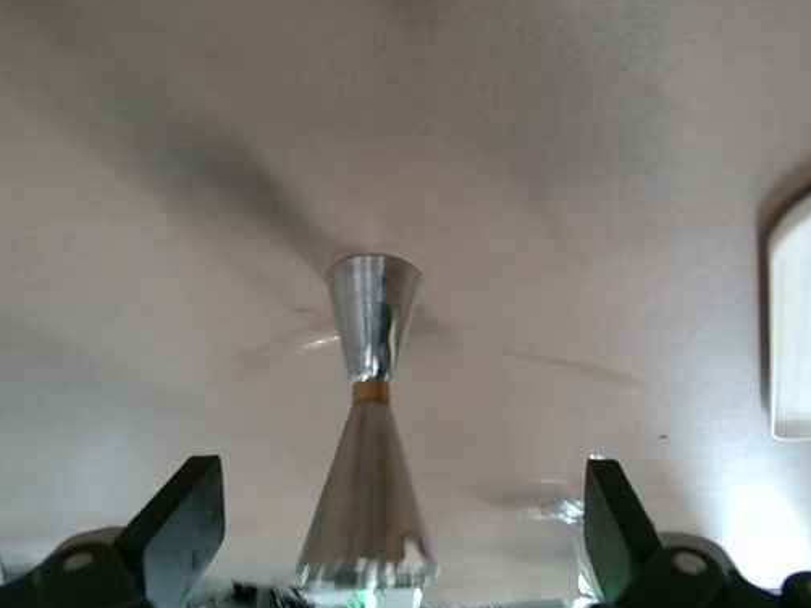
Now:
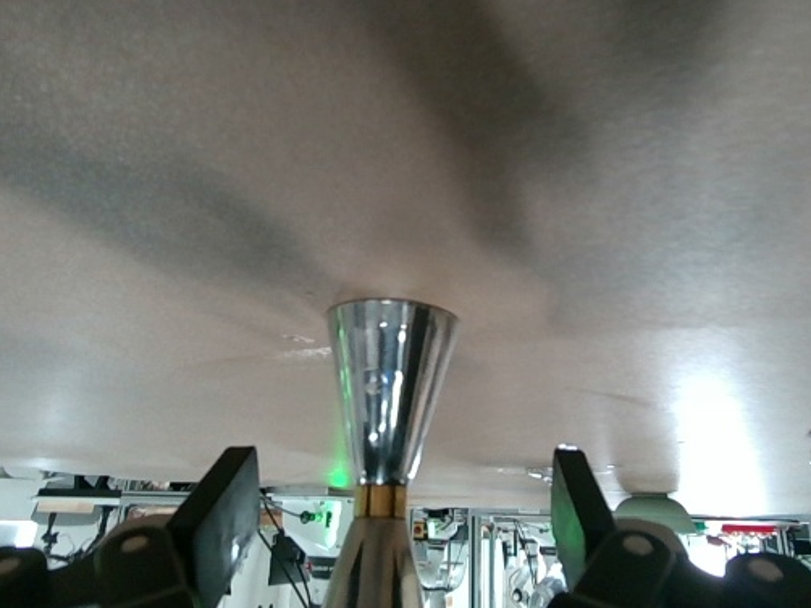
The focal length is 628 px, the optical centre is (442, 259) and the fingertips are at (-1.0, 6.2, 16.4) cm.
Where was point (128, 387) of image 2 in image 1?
[165, 408]
